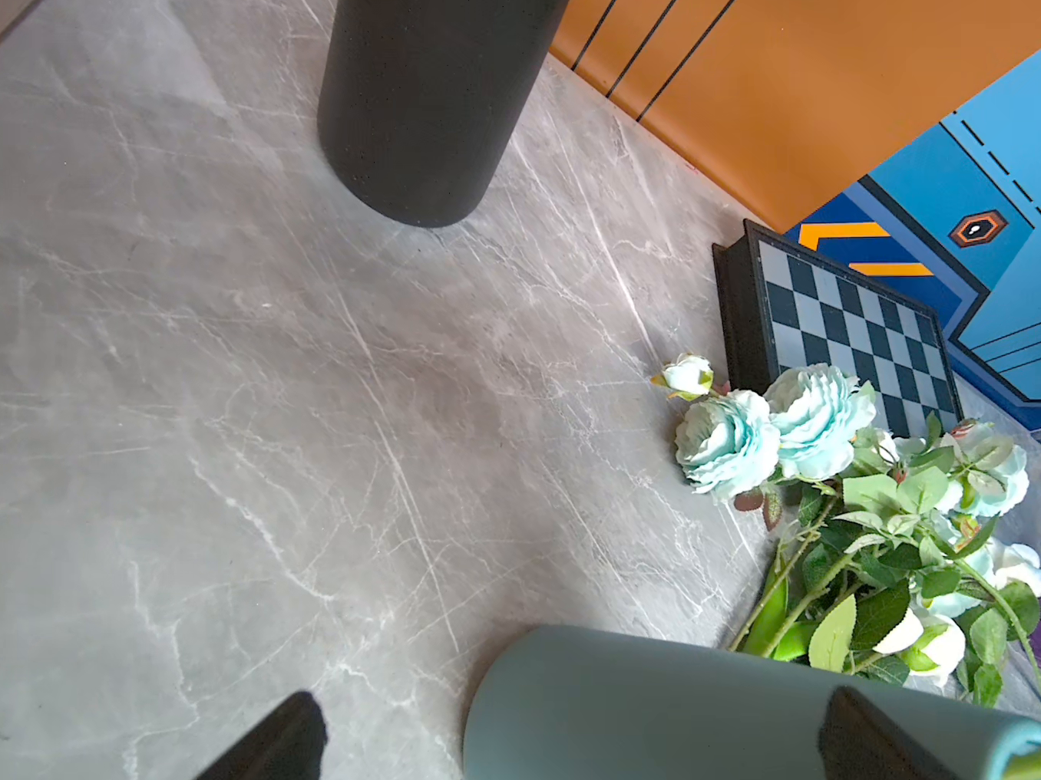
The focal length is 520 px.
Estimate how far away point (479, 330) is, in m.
0.317
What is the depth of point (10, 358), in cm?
20.4
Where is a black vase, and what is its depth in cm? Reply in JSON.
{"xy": [441, 41], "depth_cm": 21.6}
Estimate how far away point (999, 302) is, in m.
0.599
